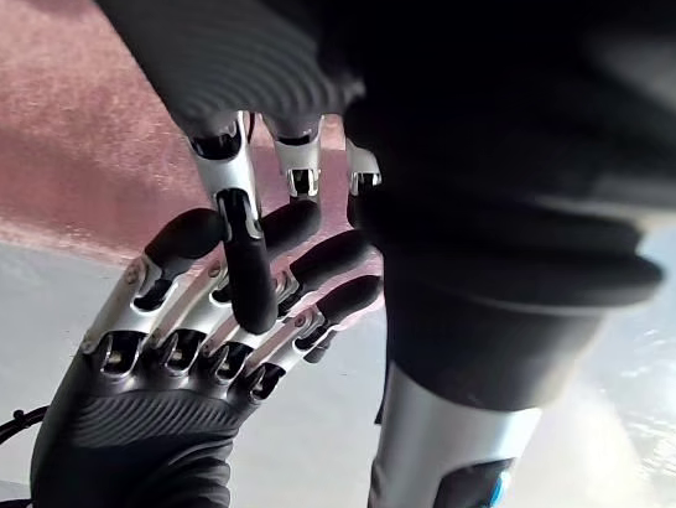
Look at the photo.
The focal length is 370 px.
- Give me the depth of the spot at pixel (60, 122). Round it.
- 21 cm
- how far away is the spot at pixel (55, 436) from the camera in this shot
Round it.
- 14 cm
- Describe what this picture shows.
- Two black and silver robotic hands with partly curled fingers are close together above a pale grey surface, with a pinkish-red area behind them.
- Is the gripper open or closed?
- Open, partly curled
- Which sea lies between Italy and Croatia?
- The Adriatic Sea lies between Italy and Croatia.
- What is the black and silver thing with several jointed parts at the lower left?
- A robotic hand
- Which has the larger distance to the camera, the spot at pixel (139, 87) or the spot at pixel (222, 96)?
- the spot at pixel (139, 87)
